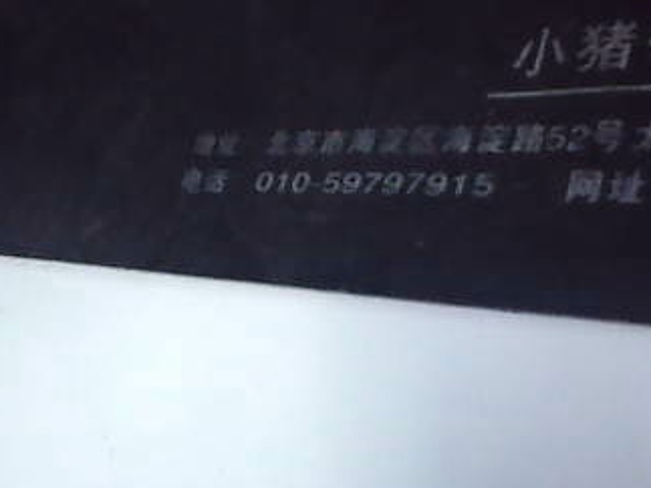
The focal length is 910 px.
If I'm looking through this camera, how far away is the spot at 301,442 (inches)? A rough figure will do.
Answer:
About 6 in.
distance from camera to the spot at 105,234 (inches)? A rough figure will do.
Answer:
About 7 in.
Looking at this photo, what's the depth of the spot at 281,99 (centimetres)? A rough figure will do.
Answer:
About 17 cm.
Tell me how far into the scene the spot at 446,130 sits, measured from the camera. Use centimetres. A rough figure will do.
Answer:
About 15 cm.
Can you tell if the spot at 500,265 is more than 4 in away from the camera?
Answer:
Yes.
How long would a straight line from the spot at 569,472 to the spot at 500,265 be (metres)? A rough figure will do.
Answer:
About 0.03 m.
